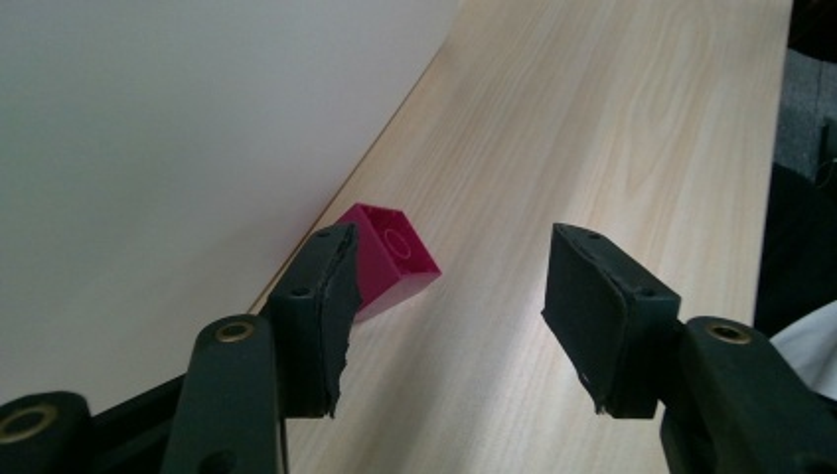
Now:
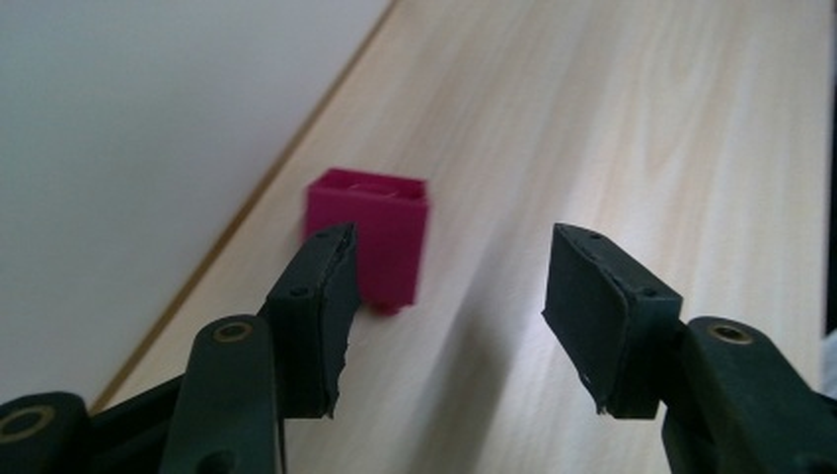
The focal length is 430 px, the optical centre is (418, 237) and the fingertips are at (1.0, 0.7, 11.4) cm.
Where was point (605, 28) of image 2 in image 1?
[599, 78]
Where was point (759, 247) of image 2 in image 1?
[709, 255]
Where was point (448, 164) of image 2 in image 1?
[475, 179]
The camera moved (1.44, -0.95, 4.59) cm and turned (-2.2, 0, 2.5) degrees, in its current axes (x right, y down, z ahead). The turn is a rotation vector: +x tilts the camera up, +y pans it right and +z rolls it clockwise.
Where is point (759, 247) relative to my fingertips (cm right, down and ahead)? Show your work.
Same point in image 1: (709, 255)
Lens distortion: small
Without the rotation = (709, 255) rotated by (2.2, 0, -2.5) degrees = (709, 226)
Shift in x = 709 - 759 = -50 px
Pixels from centre = 709 - 418 = 291 px
Depth = (focal length * move right - pixels from centre * move ahead) / shift = (430 * 1.44 - 291 * 4.59) / (-50) = (619.2 - 1335.69) / (-50) = -716.49 / (-50) = 14.3 cm
Right of the camera = (x - centre x) * depth / focal length = (759 - 418) * 14.3 / 430 = 11.3 cm
Down from the camera = (y - centre y) * depth / focal length = (247 - 237) * 14.3 / 430 = 0.3 cm
From the fingertips = (right, down, depth) - fingertips = (11.3, 0.3, 14.3) - (1.0, 0.7, 11.4) = (10.3, -0.4, 2.9) cm
Between the fingers? no
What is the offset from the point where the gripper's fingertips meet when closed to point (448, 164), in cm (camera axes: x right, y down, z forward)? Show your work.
Same point in image 1: (475, 179)
Lens distortion: small
Without the rotation = (475, 179) rotated by (2.2, 0, -2.5) degrees = (472, 160)
Shift in x = 472 - 448 = 24 px
Pixels from centre = 472 - 418 = 54 px
Depth = (focal length * move right - pixels from centre * move ahead) / shift = (430 * 1.44 - 54 * 4.59) / 24 = (619.2 - 247.86) / 24 = 371.34 / 24 = 15.5 cm
Right of the camera = (x - centre x) * depth / focal length = (448 - 418) * 15.5 / 430 = 1.1 cm
Down from the camera = (y - centre y) * depth / focal length = (164 - 237) * 15.5 / 430 = -2.6 cm
From the fingertips = (right, down, depth) - fingertips = (1.1, -2.6, 15.5) - (1.0, 0.7, 11.4) = (0.1, -3.3, 4.1) cm
Between the fingers? no
